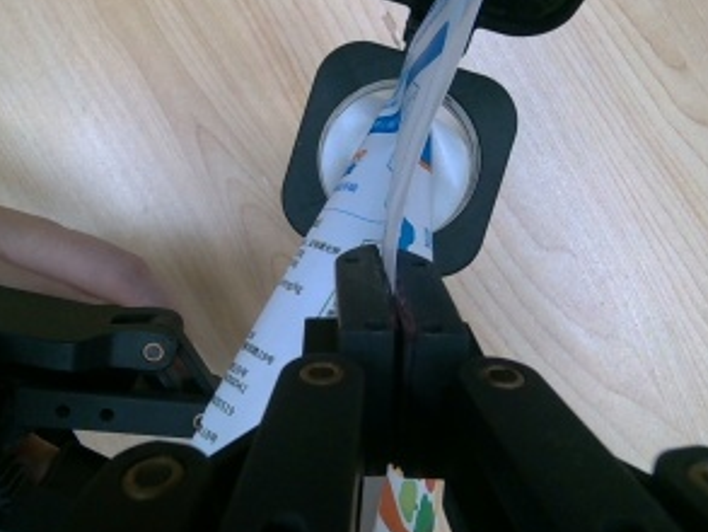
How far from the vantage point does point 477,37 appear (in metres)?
0.266

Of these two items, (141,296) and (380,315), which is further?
(141,296)

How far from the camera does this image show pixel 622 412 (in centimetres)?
27.1

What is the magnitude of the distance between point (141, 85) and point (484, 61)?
17.3 centimetres

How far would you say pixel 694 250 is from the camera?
270 millimetres

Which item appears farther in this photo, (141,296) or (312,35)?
(312,35)

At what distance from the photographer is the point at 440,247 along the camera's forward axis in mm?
186

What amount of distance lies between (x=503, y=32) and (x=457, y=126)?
0.034 metres

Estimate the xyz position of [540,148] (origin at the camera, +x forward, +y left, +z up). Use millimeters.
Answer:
(267, -93, 59)

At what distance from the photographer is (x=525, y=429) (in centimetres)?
6.2

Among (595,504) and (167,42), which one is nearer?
(595,504)

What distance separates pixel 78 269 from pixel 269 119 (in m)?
0.134

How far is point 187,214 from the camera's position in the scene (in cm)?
26.5

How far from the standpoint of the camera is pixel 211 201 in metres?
0.265

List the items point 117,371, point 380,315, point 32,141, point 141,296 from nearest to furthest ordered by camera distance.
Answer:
point 380,315, point 117,371, point 141,296, point 32,141

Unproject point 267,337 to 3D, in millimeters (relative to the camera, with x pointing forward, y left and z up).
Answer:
(120, 20, -16)

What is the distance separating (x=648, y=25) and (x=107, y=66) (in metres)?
0.273

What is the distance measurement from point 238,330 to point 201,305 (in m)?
0.022

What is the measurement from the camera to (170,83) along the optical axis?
10.38 inches

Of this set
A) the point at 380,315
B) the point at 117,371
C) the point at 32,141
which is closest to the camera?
the point at 380,315

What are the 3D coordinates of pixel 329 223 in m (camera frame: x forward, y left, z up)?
(0.141, 0.007, 0.011)

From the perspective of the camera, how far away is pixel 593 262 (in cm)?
26.9

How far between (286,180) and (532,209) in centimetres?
14.1
